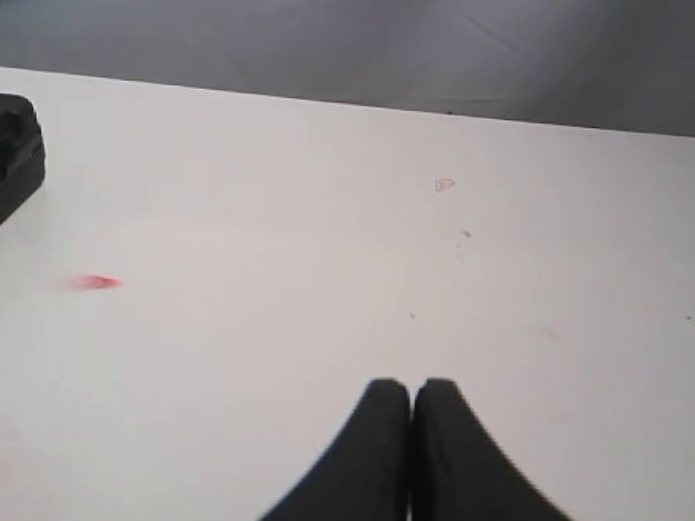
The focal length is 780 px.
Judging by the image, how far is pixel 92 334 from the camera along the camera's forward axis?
410mm

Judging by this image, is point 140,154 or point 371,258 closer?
point 371,258

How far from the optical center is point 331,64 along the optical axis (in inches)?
38.17

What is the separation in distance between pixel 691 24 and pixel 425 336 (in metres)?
0.700

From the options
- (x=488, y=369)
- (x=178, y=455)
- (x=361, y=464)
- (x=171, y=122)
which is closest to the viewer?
(x=361, y=464)

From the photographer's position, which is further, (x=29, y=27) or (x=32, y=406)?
(x=29, y=27)

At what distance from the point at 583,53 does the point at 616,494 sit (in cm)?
72.3

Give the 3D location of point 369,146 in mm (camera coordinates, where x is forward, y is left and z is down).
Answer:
(615, -18, -90)

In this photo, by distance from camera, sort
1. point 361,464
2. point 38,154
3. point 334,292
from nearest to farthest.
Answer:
point 361,464 → point 334,292 → point 38,154

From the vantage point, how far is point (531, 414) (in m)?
0.381

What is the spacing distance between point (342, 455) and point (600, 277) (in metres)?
0.426

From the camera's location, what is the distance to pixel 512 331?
0.434 metres

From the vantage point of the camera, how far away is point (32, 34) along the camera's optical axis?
0.963m

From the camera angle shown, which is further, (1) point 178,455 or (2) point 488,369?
(2) point 488,369

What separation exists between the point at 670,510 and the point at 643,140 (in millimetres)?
414

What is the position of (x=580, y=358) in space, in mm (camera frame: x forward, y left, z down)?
(418, -127, 54)

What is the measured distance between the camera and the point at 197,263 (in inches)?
18.39

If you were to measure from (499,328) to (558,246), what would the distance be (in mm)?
106

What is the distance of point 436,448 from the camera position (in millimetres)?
93

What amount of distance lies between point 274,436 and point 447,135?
36.0 centimetres

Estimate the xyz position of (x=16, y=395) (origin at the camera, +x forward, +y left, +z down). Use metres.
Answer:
(0.371, 0.151, 0.062)

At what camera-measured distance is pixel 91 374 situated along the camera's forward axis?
38.6 centimetres

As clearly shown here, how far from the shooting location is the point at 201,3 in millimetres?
938
